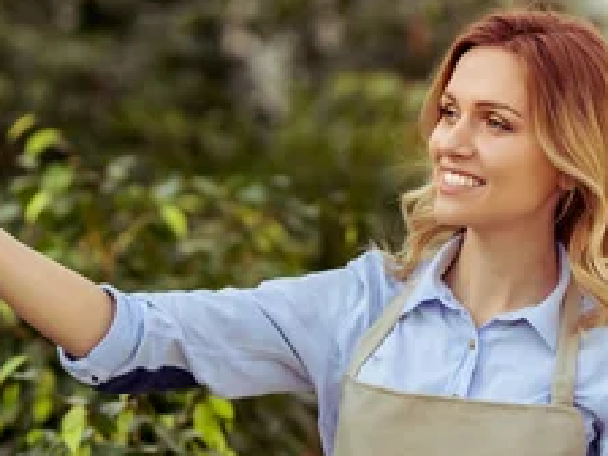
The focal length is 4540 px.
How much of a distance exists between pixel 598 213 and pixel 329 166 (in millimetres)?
4530

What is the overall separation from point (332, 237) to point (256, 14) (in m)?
5.57

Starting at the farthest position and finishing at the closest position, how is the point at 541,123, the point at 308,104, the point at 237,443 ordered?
the point at 308,104 > the point at 237,443 > the point at 541,123

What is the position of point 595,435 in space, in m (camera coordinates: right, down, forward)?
(0.25, 0.18, 3.96)

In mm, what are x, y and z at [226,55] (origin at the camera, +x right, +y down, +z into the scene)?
(-224, -500, 13208)

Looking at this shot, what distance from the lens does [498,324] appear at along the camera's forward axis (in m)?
4.01

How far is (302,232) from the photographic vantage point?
6986 millimetres

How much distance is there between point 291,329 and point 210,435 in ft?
4.49

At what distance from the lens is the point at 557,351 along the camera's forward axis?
3.96 m

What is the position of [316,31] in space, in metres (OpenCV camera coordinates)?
(0.04, -0.56, 12.99)

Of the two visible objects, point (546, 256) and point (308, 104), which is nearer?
point (546, 256)

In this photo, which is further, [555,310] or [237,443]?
[237,443]

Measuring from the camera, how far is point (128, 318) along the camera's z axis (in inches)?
156

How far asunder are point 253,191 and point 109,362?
2621mm

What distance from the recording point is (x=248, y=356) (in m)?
4.08

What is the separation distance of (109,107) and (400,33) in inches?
39.9

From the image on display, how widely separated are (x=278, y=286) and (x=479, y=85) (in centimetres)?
30

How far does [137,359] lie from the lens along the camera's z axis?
13.1 feet

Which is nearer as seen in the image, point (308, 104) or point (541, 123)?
point (541, 123)

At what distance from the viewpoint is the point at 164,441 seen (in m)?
5.50

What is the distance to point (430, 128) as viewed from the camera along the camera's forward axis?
414 cm

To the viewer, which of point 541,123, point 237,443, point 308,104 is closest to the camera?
point 541,123

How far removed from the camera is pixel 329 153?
8.88 metres
